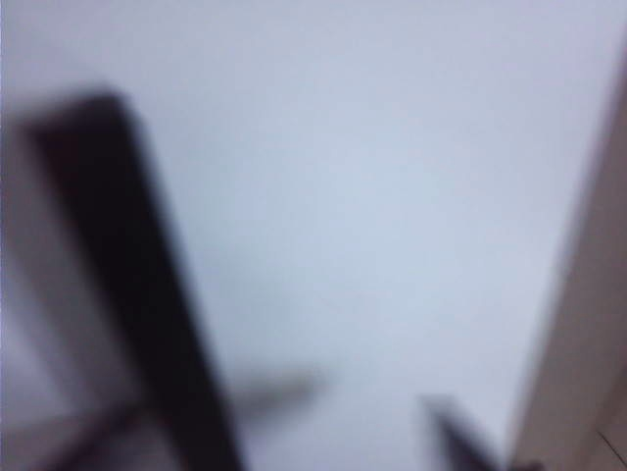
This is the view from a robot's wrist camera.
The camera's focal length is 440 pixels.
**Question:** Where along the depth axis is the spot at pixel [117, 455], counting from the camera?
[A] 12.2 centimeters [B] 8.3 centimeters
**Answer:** [B]

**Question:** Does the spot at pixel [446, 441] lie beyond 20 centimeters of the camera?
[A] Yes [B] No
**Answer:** [B]

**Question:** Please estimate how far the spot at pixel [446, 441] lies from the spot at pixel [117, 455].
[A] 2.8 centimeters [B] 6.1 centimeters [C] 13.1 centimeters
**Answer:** [B]

